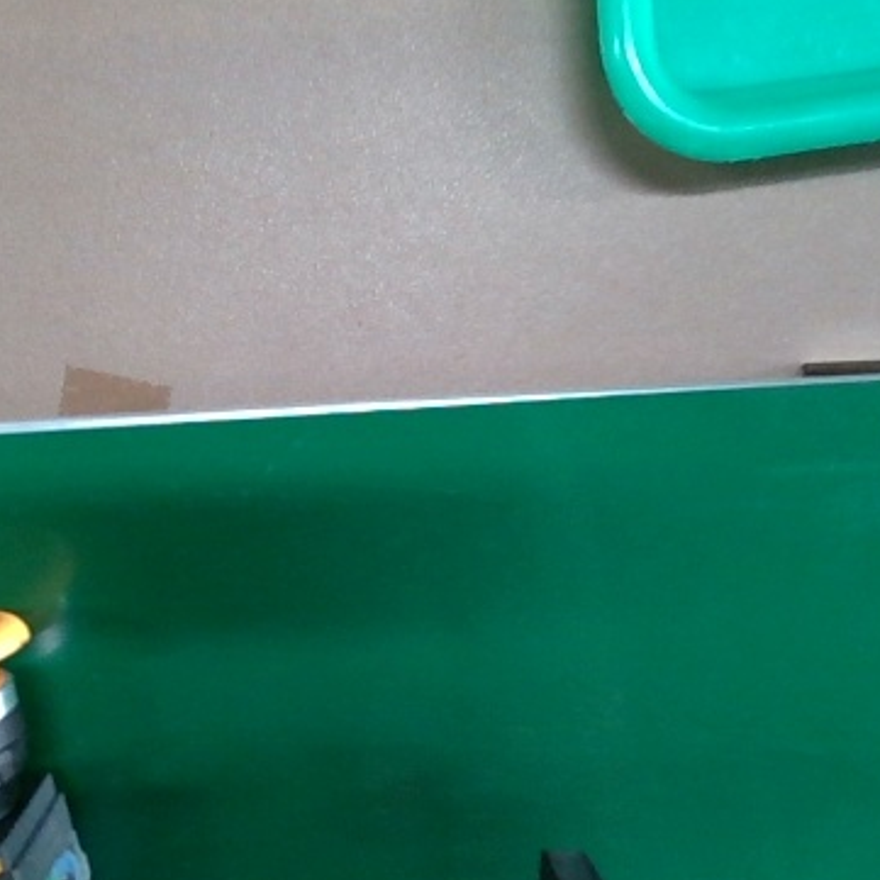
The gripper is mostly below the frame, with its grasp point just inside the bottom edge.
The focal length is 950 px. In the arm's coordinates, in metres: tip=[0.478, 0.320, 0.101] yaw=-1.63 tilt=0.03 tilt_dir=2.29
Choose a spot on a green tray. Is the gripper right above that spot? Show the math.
Green tray: pixel (769, 49)
Going straight down, the gripper lands at: (283, 789)
Offset right in the image ≈ 0.123 m
Offset up in the image ≈ 0.170 m
Image right, in the arm's axes = (cos(yaw), sin(yaw)) = (cos(-1.63), sin(-1.63)) = (-0.059, -0.998)
Image up, in the arm's axes = (-sin(yaw), cos(yaw)) = (0.998, -0.059)
Move = offset right * image right + offset up * image up = 0.123 * (-0.059, -0.998) + 0.170 * (0.998, -0.059) = (0.162, -0.133) m
New position = tip + move = (0.478, 0.320) + (0.162, -0.133) = (0.640, 0.187) m
Distance to move = sqrt(0.162^2 + (-0.133)^2) = 0.210 m
Lined up (within 0.02 m)? 0.210 >= 0.02, so no
